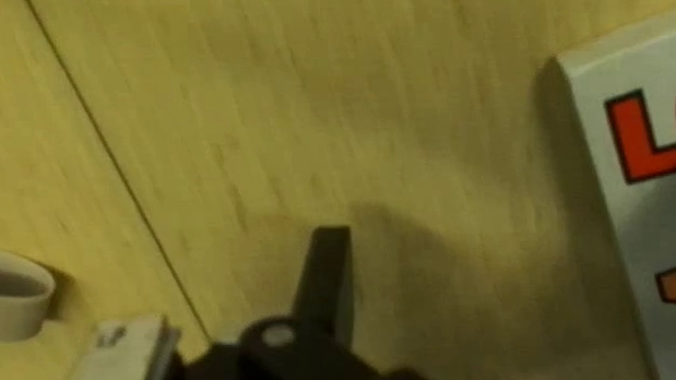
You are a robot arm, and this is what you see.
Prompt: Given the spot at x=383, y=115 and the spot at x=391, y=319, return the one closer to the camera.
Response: the spot at x=383, y=115

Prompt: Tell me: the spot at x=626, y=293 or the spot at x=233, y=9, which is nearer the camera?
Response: the spot at x=233, y=9

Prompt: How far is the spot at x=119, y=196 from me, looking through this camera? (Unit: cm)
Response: 18.3 centimetres

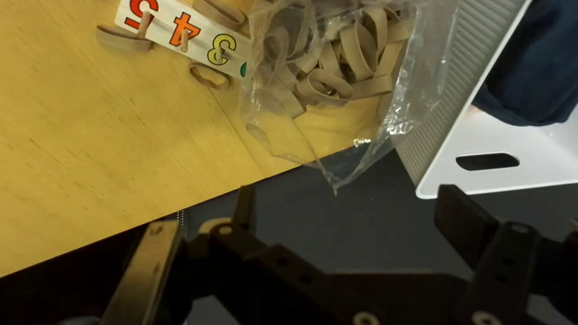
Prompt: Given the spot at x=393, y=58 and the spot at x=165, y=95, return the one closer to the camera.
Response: the spot at x=393, y=58

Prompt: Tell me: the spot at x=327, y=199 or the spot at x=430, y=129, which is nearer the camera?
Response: the spot at x=430, y=129

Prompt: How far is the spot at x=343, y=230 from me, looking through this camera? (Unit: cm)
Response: 58.6 centimetres

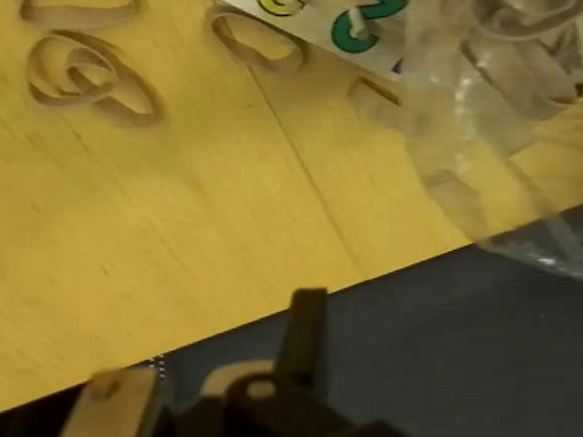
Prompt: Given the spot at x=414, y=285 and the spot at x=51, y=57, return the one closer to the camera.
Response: the spot at x=51, y=57

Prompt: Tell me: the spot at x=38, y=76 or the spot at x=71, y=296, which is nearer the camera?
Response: the spot at x=38, y=76

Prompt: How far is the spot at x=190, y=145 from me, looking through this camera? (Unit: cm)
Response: 44.3 centimetres

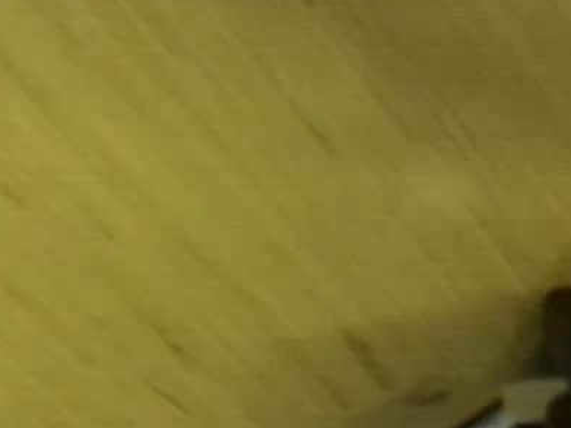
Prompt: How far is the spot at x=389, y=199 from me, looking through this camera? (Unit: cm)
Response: 15.5 centimetres

